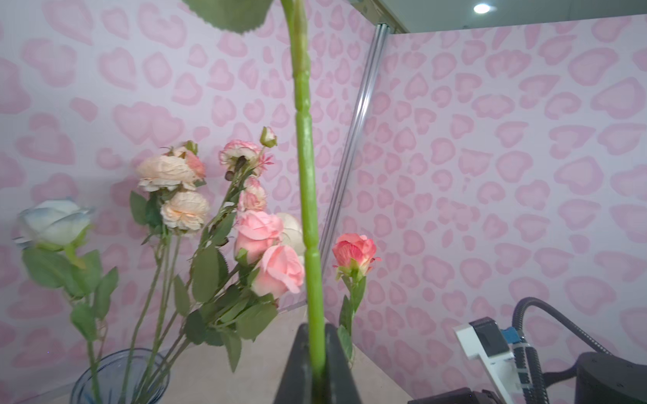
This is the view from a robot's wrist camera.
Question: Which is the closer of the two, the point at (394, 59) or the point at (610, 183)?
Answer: The point at (610, 183)

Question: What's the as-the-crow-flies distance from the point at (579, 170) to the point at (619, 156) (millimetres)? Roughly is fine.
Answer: 59 mm

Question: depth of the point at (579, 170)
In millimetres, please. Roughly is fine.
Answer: 564 mm

